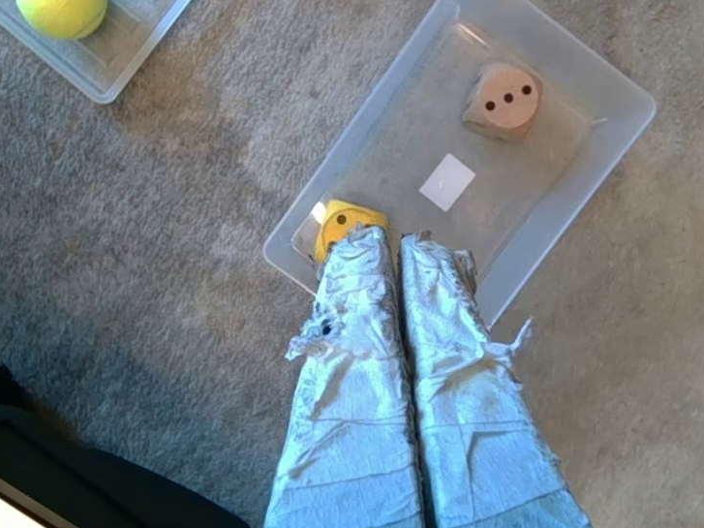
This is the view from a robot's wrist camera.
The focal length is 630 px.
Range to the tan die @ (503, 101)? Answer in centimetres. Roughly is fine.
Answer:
48 cm
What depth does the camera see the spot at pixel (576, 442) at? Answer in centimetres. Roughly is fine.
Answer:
56 cm
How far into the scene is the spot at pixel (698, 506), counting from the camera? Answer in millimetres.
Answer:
569 mm
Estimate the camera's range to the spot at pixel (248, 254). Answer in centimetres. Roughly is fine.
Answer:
54 cm
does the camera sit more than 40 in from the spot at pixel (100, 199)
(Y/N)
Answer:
N
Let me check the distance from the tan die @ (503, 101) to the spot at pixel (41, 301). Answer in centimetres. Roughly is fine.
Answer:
43 cm
